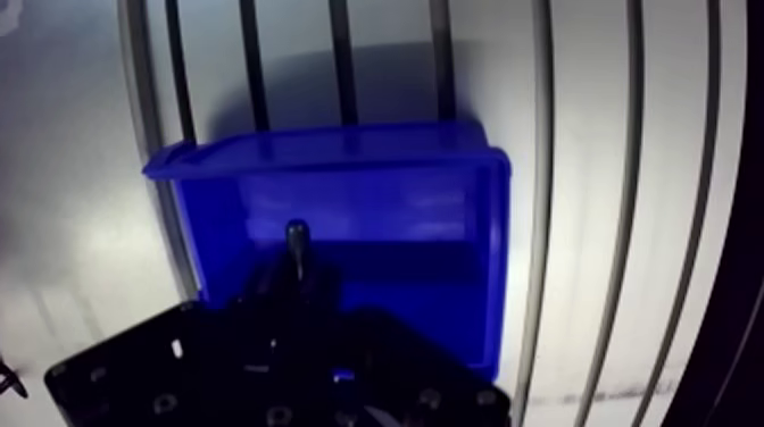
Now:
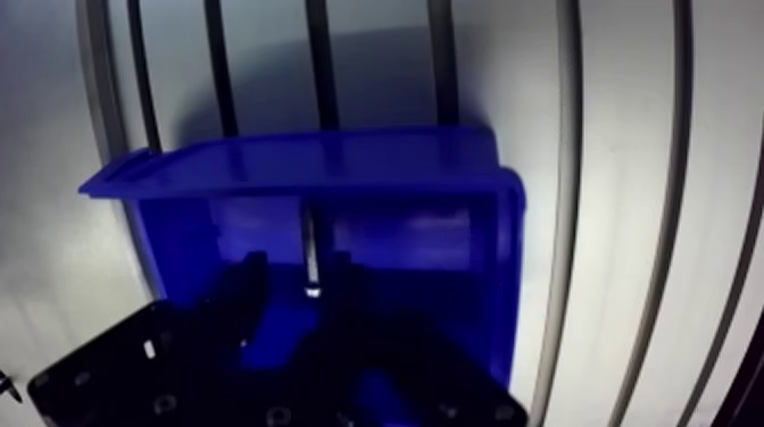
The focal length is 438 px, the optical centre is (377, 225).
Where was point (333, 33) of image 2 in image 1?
[354, 46]
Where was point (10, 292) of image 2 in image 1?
[27, 283]
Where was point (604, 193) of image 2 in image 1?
[573, 173]
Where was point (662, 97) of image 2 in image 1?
[618, 95]
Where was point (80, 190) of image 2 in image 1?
[141, 172]
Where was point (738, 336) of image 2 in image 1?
[697, 297]
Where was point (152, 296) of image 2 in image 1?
[184, 277]
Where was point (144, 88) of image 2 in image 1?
[181, 87]
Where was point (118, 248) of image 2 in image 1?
[150, 231]
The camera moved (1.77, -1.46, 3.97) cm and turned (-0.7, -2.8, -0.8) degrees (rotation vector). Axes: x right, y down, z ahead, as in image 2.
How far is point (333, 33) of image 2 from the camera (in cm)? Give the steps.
Same point in image 1: (354, 46)
Lens distortion: too large to triangulate
Depth by eye: about 16.3 cm
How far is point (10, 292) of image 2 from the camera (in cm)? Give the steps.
Same point in image 1: (27, 283)
Lens distortion: too large to triangulate
Depth by eye: about 29.2 cm
